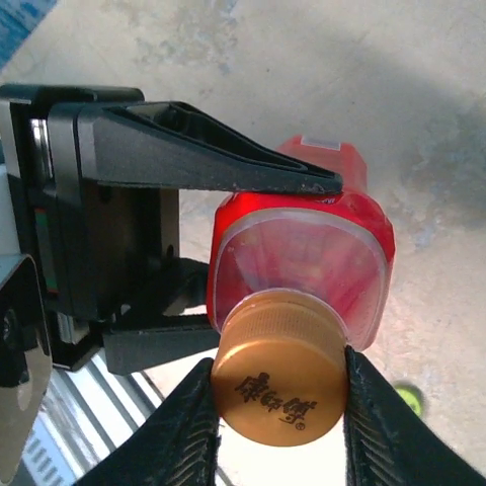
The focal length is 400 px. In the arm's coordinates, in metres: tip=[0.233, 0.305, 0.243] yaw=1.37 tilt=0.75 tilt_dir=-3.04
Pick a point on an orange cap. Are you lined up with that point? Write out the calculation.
Orange cap: pixel (280, 380)
Spot straight below the gripper: (281, 375)
Error right in the image ≈ 0.003 m
Error up in the image ≈ 0.001 m
Image right, in the arm's axes = (cos(yaw), sin(yaw)) = (cos(1.37), sin(1.37)) = (0.199, 0.980)
Image up, in the arm's axes = (-sin(yaw), cos(yaw)) = (-0.980, 0.199)
Move = error right · image right + error up · image up = 0.003 · (0.199, 0.980) + 0.001 · (-0.980, 0.199) = (0.000, 0.003) m
Goal = tip + move = (0.233, 0.305) + (0.000, 0.003) = (0.233, 0.308) m
Length of the move = √(0.000² + 0.003²) = 0.003 m
Lined up (within 0.02 m)? 0.003 < 0.02, so yes
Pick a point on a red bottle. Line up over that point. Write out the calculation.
Red bottle: pixel (301, 253)
Spot straight below the gripper: (281, 375)
Error right in the image ≈ 0.001 m
Error up in the image ≈ 0.033 m
Image right, in the arm's axes = (cos(yaw), sin(yaw)) = (cos(1.37), sin(1.37)) = (0.199, 0.980)
Image up, in the arm's axes = (-sin(yaw), cos(yaw)) = (-0.980, 0.199)
Move = error right · image right + error up · image up = 0.001 · (0.199, 0.980) + 0.033 · (-0.980, 0.199) = (-0.032, 0.008) m
Goal = tip + move = (0.233, 0.305) + (-0.032, 0.008) = (0.201, 0.313) m
Length of the move = √((-0.032)² + 0.008²) = 0.033 m
Lined up already (within 0.02 m)? 0.033 ≥ 0.02, so no
